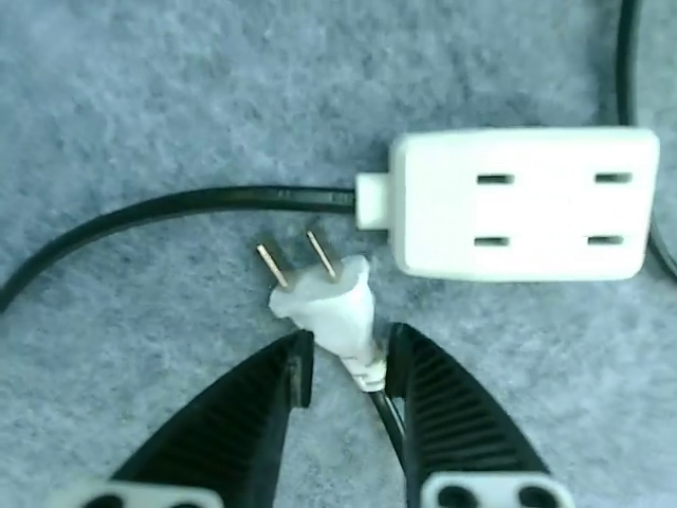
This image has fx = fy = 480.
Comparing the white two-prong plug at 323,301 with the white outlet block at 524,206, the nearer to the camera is the white outlet block.
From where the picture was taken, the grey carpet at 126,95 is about 10.0 cm away.
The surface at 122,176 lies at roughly 10.7 cm from the camera.
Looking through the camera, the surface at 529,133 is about 8.6 cm away.
